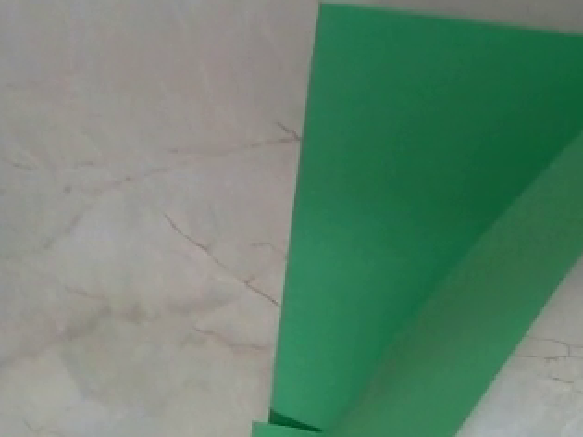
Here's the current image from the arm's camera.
Question: Camera distance of point (465,282)?
1: 8.5 centimeters
2: 15.6 centimeters
Answer: 2: 15.6 centimeters

Question: In this picture, how far from the camera is point (393,310)?
1: 8.7 centimeters
2: 16.7 centimeters
Answer: 2: 16.7 centimeters

Question: Say the depth of point (504,273).
1: 21.6 centimeters
2: 15.2 centimeters
Answer: 2: 15.2 centimeters

